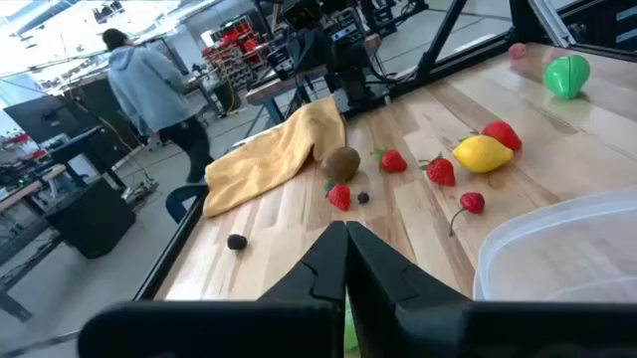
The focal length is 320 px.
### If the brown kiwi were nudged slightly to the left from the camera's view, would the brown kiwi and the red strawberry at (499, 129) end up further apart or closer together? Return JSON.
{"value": "further apart"}

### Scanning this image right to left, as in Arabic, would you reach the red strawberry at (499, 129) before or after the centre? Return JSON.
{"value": "before"}

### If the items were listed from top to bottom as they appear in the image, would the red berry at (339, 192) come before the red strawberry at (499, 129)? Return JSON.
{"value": "no"}

